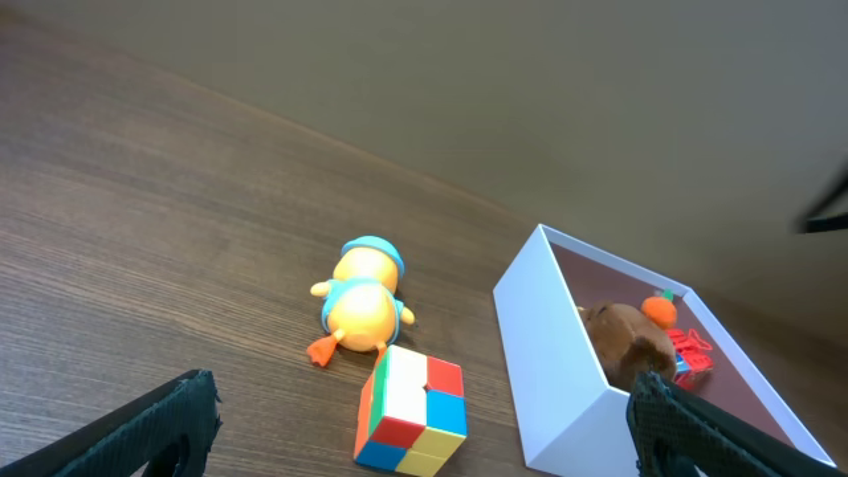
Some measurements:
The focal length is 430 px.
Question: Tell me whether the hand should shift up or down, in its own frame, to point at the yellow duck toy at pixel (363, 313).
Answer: down

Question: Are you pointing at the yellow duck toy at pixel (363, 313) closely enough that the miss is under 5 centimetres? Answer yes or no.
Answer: No

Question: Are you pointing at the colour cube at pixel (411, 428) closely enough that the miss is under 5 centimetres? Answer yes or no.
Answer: No

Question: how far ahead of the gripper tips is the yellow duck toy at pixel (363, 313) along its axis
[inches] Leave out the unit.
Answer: 6.7

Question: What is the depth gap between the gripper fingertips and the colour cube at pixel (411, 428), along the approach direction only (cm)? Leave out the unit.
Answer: 8.9

